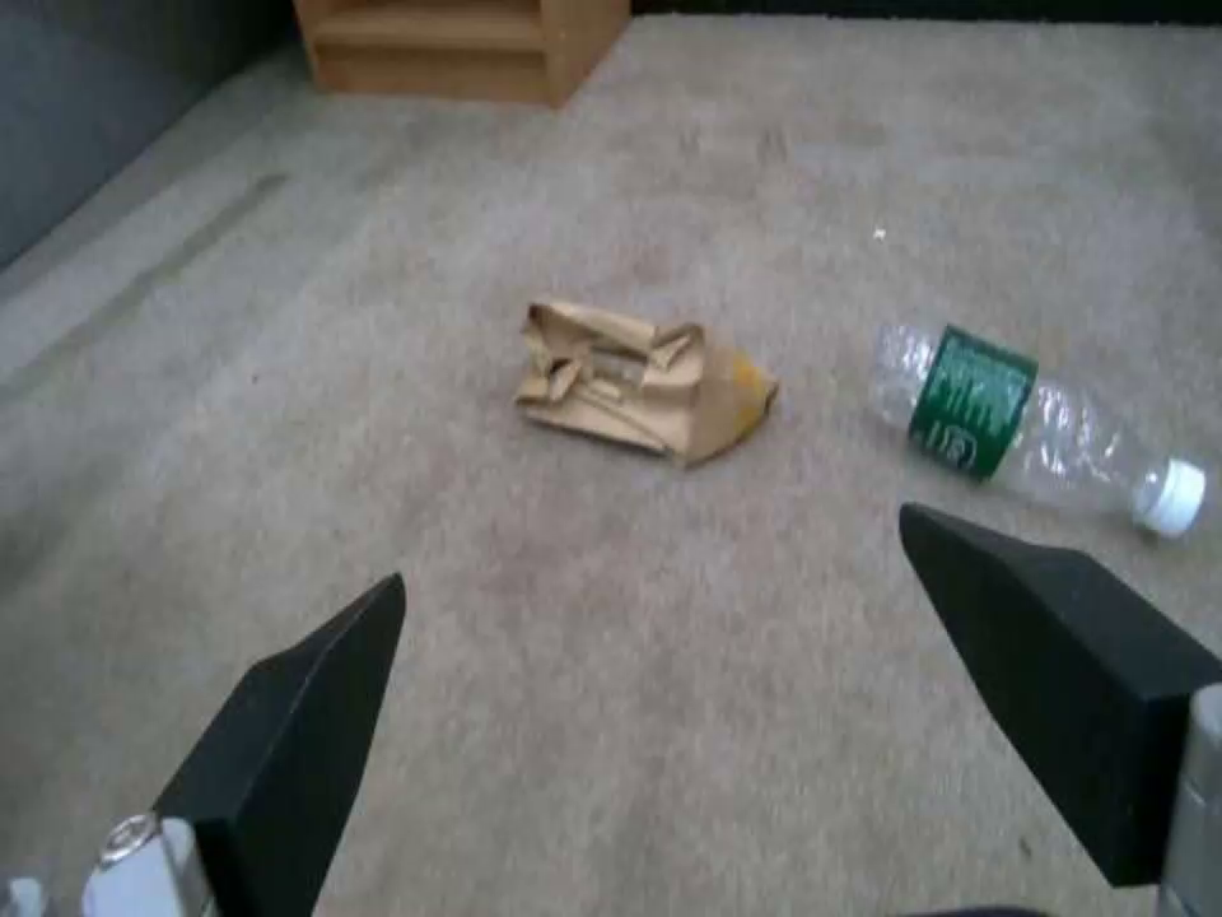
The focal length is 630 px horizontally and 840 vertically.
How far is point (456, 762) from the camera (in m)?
0.309
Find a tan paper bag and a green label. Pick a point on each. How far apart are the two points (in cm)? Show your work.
Tan paper bag: pixel (637, 377), depth ≈ 40.9 cm
Green label: pixel (1007, 410), depth ≈ 34.9 cm
Gap across the image ≈ 20.7 cm
Depth gap = 40.9 - 34.9 = 6.0 cm
Straight-line distance = √(gap across the image² + depth gap²) = √(20.7² + 6.0²) = 21.6 cm
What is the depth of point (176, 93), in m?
0.873
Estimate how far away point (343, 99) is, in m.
0.889
